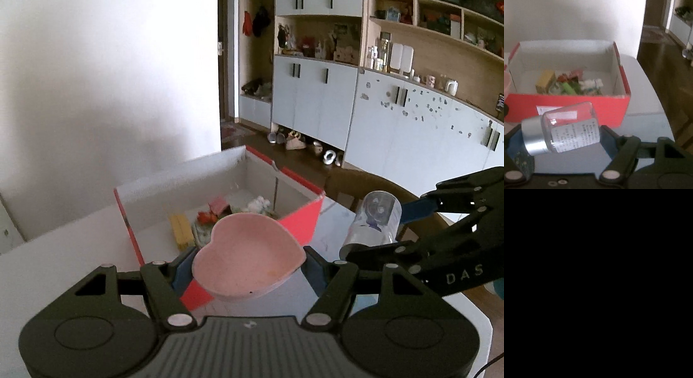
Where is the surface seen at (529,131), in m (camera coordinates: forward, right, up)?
(0.119, -0.053, -0.030)

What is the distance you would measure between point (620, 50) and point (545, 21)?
627mm

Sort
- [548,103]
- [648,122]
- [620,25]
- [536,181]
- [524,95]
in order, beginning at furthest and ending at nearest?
1. [620,25]
2. [648,122]
3. [548,103]
4. [524,95]
5. [536,181]

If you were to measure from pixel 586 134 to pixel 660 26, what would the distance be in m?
3.109

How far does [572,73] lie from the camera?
413 millimetres

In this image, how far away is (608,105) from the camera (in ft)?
0.980

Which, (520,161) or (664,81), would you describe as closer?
(520,161)

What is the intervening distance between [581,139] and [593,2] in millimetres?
1098

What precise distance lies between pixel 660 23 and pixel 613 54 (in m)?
2.759

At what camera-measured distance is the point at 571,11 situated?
3.379 feet

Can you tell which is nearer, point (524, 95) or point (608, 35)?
point (524, 95)

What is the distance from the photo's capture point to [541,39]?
1.149 metres

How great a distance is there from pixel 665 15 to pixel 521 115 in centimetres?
293.8

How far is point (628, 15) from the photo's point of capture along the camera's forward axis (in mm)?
1103

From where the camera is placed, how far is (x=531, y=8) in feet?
3.157

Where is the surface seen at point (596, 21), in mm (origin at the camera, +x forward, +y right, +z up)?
(1107, 1, 524)

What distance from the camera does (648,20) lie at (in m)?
2.615

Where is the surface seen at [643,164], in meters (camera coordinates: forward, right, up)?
(0.305, 0.096, -0.139)

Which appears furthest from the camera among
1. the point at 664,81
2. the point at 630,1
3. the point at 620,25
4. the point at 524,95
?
the point at 664,81

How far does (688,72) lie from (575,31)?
5.045ft

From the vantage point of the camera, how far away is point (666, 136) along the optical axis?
355mm

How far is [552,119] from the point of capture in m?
0.129

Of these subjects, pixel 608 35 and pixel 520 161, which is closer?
pixel 520 161
